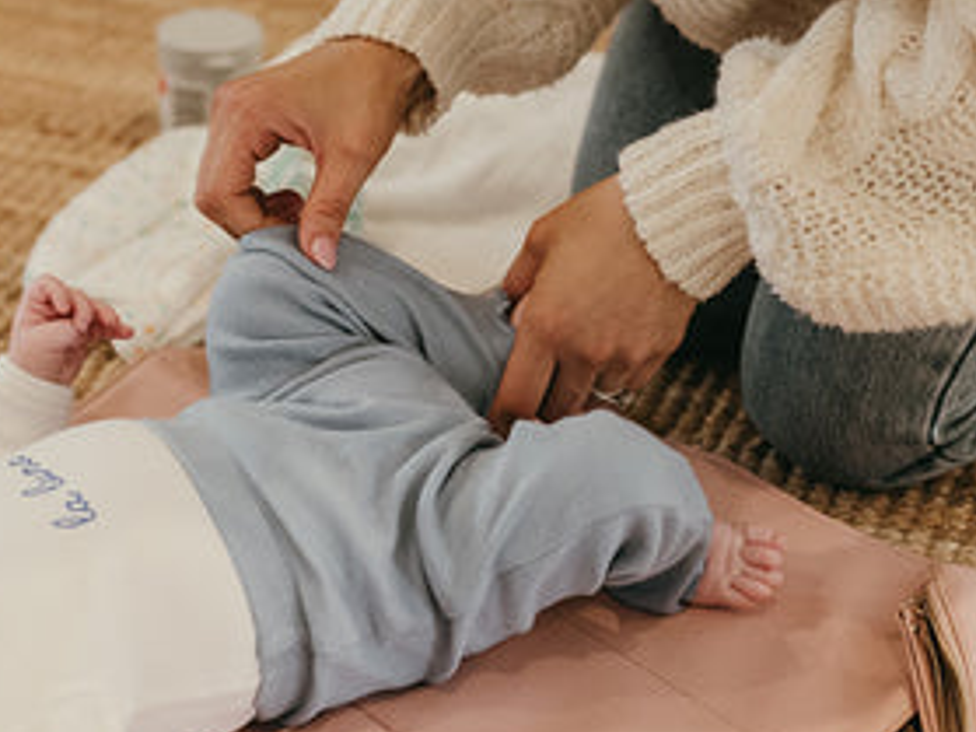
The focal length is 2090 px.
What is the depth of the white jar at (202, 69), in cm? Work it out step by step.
Edges: (199, 7), (199, 125)
Physical size ≈ 8.4 cm
Apparent size = 125 − 7 = 118 px
Distance from the camera = focal length × physical size ÷ apparent size = 2090 × 8.4 ÷ 118 = 148.8 cm
